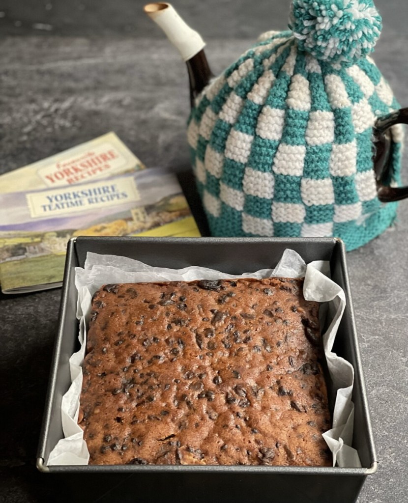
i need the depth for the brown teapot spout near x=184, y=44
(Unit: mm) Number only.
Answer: 908
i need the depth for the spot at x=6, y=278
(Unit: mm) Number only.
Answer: 930
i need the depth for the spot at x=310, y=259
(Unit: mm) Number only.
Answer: 807
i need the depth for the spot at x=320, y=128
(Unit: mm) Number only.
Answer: 822
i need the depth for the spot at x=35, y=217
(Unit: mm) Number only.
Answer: 994
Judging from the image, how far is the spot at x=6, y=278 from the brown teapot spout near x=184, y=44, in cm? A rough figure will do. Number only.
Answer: 28
